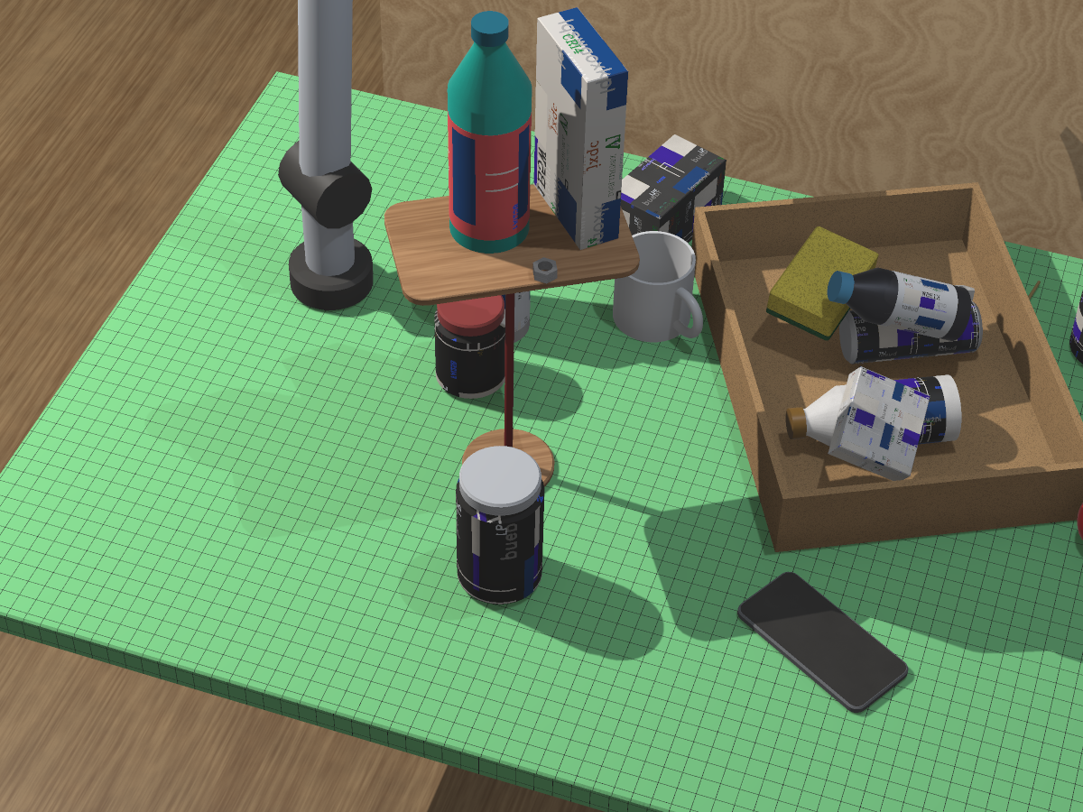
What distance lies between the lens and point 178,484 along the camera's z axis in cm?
210.8

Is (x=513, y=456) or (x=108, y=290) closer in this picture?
(x=513, y=456)

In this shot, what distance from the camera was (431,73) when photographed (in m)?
2.917

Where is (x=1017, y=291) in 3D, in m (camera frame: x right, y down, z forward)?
(0.471, -0.113, 2.204)

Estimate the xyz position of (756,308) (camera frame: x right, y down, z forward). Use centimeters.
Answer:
(22.1, -10.0, 228.4)

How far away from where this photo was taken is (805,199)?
2292mm

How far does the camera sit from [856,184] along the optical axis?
9.228 ft

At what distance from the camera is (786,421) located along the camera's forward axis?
214.0cm

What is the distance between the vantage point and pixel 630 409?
2186mm

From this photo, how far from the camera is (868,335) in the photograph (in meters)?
2.194

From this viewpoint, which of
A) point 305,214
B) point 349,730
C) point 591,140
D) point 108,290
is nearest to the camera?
point 591,140

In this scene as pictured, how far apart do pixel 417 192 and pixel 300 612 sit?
0.581 metres

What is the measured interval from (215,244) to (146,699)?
2.325ft

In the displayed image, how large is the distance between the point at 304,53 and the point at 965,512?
74.7 cm

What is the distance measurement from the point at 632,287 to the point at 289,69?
159.0 centimetres

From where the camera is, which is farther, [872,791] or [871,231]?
[871,231]

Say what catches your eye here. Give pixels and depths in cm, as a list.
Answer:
- phone (823, 641): 198.2 cm
- nut (543, 274): 186.9 cm

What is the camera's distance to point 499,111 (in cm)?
179.0
